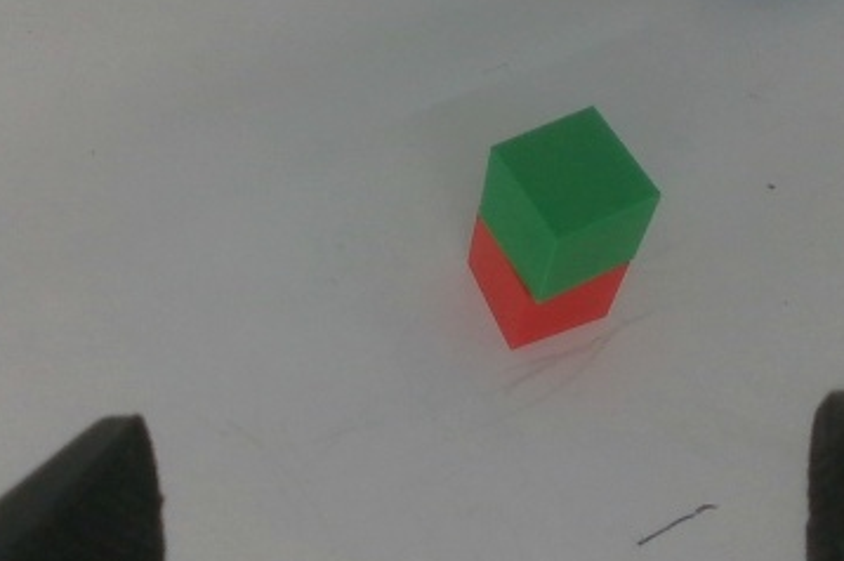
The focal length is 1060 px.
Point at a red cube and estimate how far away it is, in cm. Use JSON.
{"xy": [550, 317], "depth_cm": 47.5}
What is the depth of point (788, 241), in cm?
53.4
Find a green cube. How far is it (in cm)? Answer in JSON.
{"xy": [571, 192], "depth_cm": 40.7}
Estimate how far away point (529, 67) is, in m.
0.591
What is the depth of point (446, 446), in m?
0.465
